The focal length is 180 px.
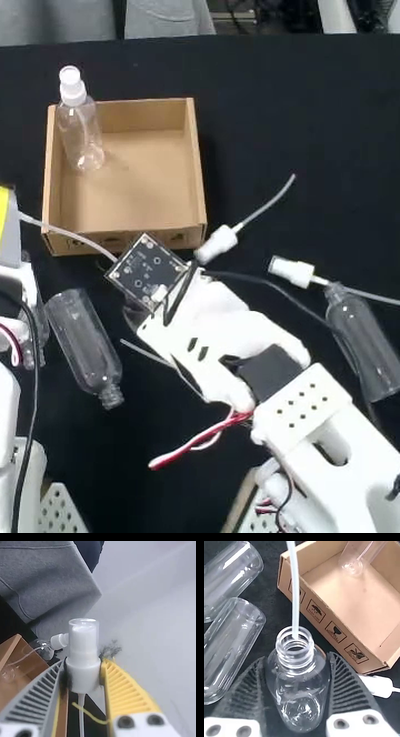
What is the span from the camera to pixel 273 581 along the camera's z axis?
0.240 meters

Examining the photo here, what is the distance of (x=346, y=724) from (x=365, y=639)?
0.173m

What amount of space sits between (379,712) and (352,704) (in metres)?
0.013

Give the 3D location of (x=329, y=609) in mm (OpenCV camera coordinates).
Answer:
(27, -30, 184)

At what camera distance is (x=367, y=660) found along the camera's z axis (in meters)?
0.188

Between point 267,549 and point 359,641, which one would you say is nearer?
point 359,641

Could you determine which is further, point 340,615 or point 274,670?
point 340,615

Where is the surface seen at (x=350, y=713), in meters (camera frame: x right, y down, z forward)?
(0.022, 0.033, 0.082)

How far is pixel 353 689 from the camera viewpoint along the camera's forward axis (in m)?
0.098

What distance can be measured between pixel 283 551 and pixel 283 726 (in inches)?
8.80

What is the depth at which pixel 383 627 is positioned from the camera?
25.0cm

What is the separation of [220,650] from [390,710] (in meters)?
0.195

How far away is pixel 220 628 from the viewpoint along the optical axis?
0.176 metres

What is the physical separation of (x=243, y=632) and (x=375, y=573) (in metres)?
0.218

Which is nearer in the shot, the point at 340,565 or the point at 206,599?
the point at 206,599

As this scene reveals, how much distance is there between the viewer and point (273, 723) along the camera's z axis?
182 mm

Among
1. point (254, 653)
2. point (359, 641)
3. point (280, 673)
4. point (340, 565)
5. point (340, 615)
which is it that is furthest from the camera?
point (340, 565)

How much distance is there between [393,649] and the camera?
0.188 metres

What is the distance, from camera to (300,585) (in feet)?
0.641

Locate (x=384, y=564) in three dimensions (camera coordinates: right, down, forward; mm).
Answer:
(121, -109, 267)

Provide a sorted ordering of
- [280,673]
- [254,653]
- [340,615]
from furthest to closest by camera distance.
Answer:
[340,615] → [254,653] → [280,673]

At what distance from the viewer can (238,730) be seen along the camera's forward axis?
0.076 m

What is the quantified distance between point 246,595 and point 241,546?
5.2cm
